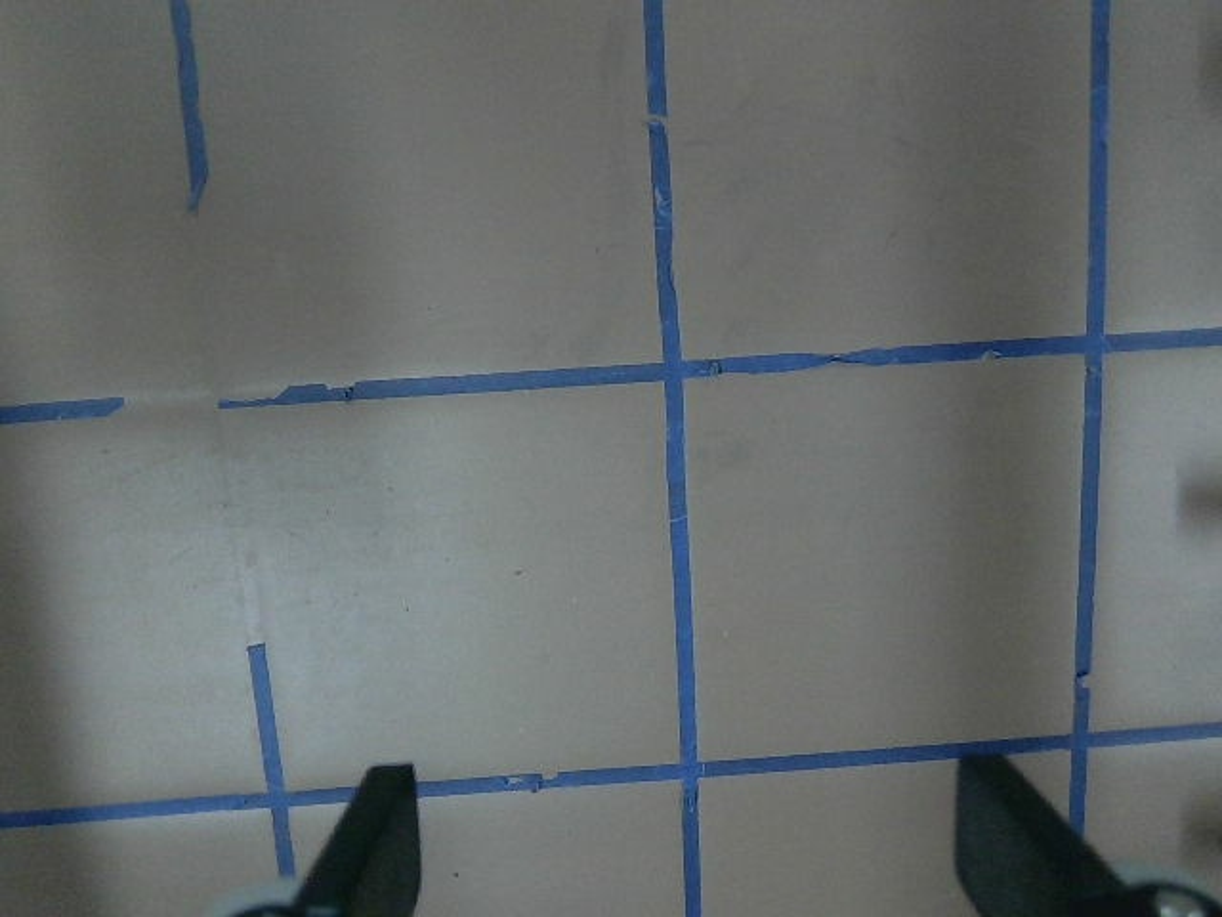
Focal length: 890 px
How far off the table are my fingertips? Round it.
roughly 14 in
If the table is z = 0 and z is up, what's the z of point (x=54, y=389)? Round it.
roughly 0 in
